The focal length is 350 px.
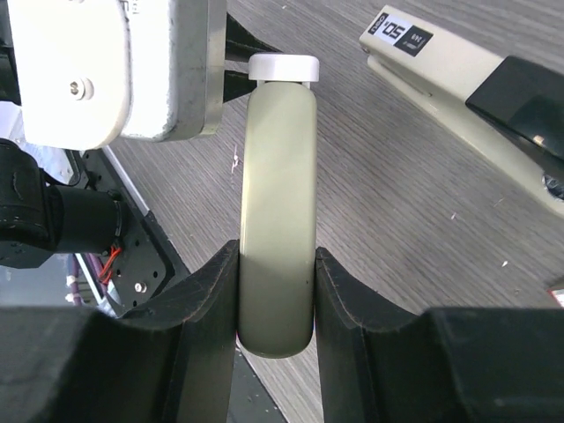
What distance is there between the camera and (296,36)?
0.855 ft

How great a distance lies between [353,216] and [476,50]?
111 mm

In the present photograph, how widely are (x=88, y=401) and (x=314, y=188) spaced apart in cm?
9.6

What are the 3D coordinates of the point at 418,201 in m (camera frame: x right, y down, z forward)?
(0.079, -0.006, 0.203)

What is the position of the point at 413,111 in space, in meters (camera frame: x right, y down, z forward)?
(0.079, -0.060, 0.208)

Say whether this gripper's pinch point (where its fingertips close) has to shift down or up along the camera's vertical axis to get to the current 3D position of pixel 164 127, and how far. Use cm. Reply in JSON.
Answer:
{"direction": "up", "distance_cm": 3.7}

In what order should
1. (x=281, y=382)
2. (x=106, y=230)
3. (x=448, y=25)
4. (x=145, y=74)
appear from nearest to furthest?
(x=145, y=74) < (x=448, y=25) < (x=281, y=382) < (x=106, y=230)

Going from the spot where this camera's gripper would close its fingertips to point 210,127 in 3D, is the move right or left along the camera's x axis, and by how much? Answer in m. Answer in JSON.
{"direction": "left", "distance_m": 0.018}

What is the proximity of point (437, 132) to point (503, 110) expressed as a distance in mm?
65

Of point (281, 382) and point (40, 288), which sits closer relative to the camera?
point (281, 382)

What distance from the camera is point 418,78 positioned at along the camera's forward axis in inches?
6.83

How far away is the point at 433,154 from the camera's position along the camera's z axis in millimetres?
200

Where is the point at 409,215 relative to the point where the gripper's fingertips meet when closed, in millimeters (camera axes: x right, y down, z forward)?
(78, -15, 55)

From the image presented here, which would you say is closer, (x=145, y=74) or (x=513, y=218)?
(x=145, y=74)

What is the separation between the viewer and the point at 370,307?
3.18 inches

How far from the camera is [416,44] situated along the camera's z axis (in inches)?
6.69

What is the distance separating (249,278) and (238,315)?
15mm

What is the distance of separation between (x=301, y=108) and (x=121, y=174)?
0.995 ft

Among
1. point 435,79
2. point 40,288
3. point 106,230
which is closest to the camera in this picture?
point 435,79

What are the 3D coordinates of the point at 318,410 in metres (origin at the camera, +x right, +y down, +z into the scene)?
(0.023, 0.131, 0.225)

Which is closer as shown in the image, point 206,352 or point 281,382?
point 206,352

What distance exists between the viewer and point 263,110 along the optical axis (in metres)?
0.125

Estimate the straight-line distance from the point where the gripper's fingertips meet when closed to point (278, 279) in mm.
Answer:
28

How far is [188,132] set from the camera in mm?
87

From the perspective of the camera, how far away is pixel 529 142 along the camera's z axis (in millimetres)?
129

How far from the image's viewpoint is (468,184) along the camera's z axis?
0.621 ft

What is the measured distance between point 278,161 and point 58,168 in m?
0.425
